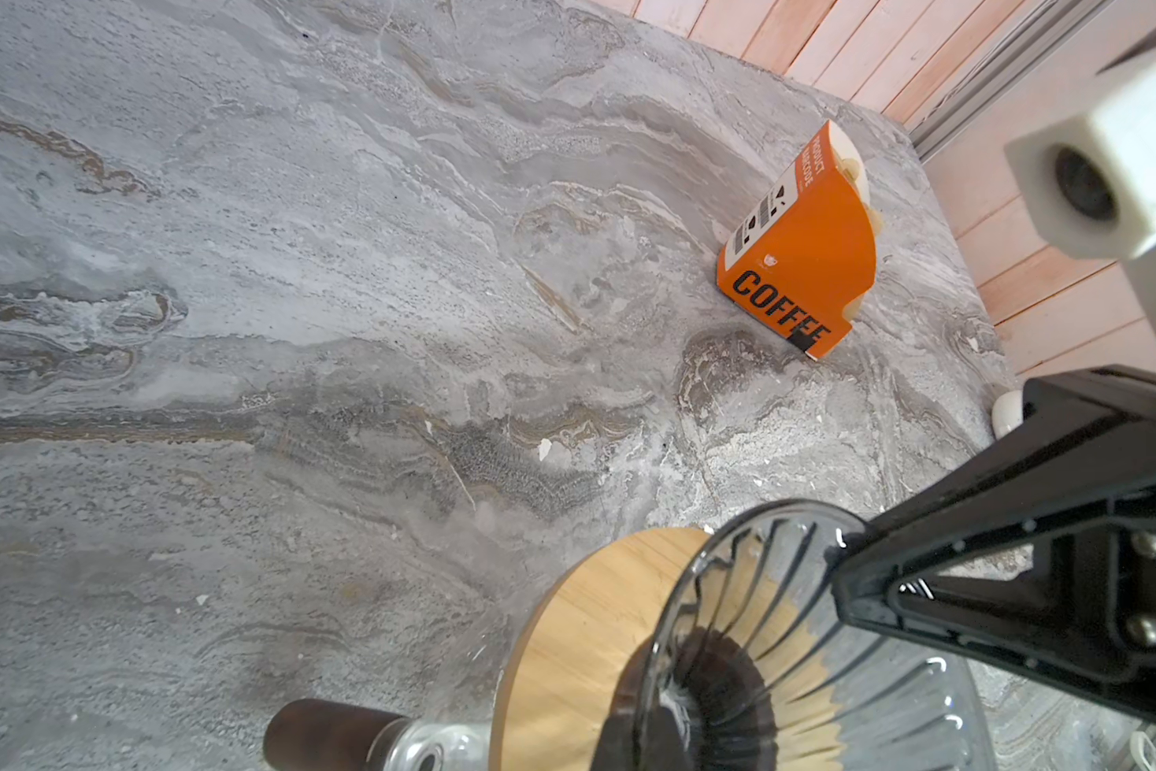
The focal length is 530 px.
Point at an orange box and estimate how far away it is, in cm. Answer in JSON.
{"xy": [797, 254], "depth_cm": 37.9}
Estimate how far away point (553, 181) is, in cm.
37.2
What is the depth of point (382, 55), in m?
0.335
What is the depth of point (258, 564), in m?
0.221
